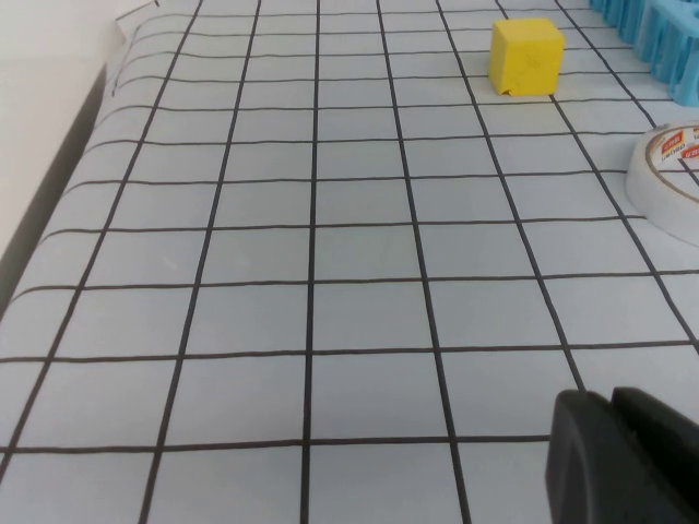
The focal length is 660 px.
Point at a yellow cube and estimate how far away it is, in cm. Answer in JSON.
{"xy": [524, 54], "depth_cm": 40.9}
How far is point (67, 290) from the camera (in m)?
0.286
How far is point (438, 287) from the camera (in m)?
0.285
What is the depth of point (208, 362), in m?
0.254
